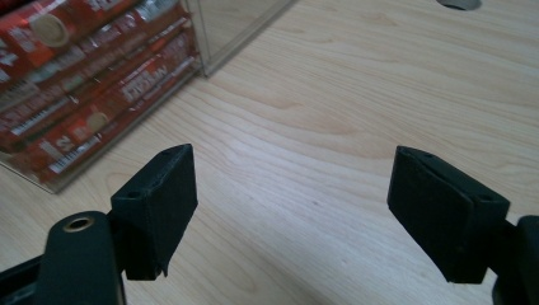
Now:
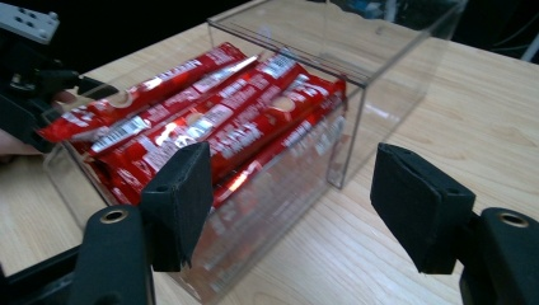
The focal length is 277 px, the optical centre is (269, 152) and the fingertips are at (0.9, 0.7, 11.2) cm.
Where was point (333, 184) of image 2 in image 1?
[198, 74]
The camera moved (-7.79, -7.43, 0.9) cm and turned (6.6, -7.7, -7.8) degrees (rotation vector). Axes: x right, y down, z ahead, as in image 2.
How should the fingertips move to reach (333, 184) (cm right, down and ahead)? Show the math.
Same point in image 1: (198, 74)
Lens distortion: small
Without the rotation = (198, 74) rotated by (-6.6, 7.7, 7.8) degrees = (246, 103)
Shift in x = 246 - 333 = -87 px
Pixels from centre = 246 - 269 = -23 px
Depth = (focal length * move right - pixels from centre * move ahead) / shift = (277 * (-7.79) - (-23) * 0.9) / (-87) = (-2157.83 - (-20.7)) / (-87) = -2137.13 / (-87) = 24.6 cm
Right of the camera = (x - centre x) * depth / focal length = (333 - 269) * 24.6 / 277 = 5.7 cm
Down from the camera = (y - centre y) * depth / focal length = (184 - 152) * 24.6 / 277 = 2.8 cm
From the fingertips = (right, down, depth) - fingertips = (5.7, 2.8, 24.6) - (0.9, 0.7, 11.2) = (4.8, 2.1, 13.4) cm
Between the fingers? no
